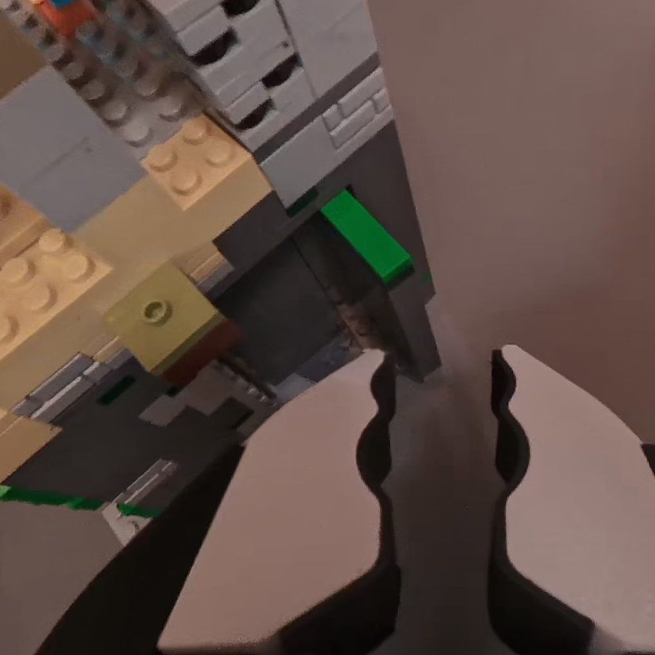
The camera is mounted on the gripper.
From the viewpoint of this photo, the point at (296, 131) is 10.1 cm away.
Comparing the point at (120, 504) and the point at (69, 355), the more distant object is the point at (120, 504).
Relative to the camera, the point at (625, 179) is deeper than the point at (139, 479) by 4.4 cm.
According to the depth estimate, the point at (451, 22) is 24.4 cm from the camera.
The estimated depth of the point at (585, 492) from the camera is 7.4 cm.
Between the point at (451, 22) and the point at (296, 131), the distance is 18.6 cm.
